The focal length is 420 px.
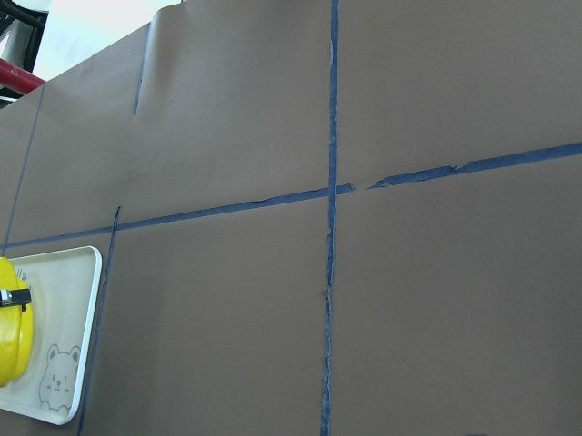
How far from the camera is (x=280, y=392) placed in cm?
42.7

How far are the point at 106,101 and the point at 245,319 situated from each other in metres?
0.560

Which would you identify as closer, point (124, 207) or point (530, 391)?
point (530, 391)

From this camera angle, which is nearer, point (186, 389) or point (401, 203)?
point (401, 203)

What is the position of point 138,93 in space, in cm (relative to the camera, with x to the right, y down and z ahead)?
(-27.1, -21.9, 74.3)

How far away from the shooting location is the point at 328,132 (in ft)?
1.572

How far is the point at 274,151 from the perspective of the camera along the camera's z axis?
520 millimetres

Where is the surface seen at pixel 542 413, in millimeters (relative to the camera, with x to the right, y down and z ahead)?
(180, 142, 301)

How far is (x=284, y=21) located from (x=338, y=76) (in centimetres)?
14.5

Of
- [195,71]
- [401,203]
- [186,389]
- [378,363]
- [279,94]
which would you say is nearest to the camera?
[378,363]

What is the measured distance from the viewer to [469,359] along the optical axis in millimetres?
337

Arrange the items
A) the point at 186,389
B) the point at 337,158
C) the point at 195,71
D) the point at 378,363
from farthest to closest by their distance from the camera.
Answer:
the point at 195,71
the point at 186,389
the point at 337,158
the point at 378,363

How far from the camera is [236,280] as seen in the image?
0.499 m

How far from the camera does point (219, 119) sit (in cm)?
59.6

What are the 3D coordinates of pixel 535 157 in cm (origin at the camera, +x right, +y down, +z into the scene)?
(20.2, -4.9, 34.8)

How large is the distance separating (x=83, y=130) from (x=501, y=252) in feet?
2.571

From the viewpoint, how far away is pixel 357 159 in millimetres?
447

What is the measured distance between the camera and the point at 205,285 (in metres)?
0.526

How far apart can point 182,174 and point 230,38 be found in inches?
8.57

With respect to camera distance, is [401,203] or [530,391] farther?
[401,203]

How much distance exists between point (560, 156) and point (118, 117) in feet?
2.265

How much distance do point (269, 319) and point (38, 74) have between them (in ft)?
4.254

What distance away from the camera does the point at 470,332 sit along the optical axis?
13.46 inches
